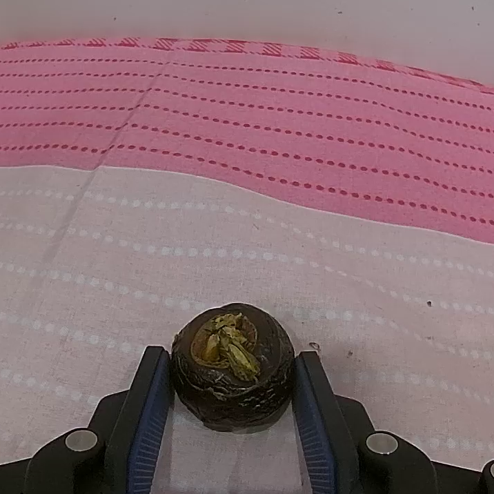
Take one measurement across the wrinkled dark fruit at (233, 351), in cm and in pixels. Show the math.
Real size ≈ 3.7 cm
Endpoints: (233, 303), (233, 430)
Apparent size = 430 − 303 = 127 px
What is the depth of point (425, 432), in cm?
11.5
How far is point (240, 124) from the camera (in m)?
0.210
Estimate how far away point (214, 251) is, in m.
0.158
